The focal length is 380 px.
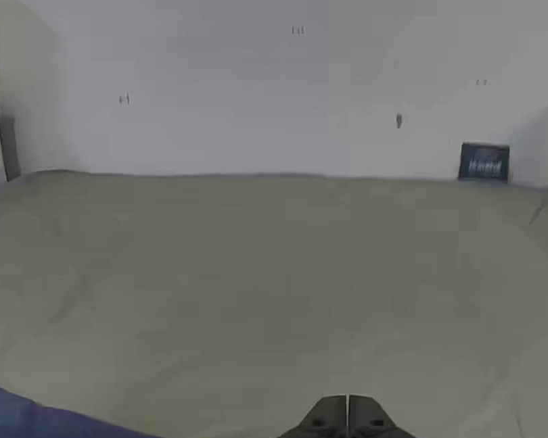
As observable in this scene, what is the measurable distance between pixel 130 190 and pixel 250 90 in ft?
1.644

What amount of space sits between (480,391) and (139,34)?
1422 mm

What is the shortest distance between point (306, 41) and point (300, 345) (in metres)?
1.012

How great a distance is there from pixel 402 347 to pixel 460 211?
1.760 ft

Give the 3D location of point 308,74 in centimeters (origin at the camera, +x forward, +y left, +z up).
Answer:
(119.2, -9.8, 46.8)

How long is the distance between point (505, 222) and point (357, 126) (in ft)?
1.990

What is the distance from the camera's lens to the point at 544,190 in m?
0.990

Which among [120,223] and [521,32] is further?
[521,32]

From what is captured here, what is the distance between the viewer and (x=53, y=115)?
141.4cm

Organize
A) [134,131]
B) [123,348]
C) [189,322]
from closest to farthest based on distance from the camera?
1. [123,348]
2. [189,322]
3. [134,131]

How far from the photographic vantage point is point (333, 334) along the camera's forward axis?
0.467m

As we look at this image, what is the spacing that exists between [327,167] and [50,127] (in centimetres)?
114.9

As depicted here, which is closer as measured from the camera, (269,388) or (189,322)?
(269,388)

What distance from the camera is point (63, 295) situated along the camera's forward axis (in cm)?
56.7

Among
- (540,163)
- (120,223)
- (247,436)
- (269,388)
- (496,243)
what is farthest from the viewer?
(540,163)

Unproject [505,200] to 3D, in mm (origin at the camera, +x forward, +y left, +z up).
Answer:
(905, -619, 55)

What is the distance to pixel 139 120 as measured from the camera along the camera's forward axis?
1.352m

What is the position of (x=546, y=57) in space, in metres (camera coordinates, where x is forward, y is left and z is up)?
(0.996, -0.890, 0.569)

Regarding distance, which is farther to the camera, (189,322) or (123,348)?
(189,322)

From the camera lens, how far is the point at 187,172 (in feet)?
4.547

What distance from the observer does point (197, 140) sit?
1.336 m

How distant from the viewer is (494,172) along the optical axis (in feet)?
3.827

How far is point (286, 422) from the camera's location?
1.118ft
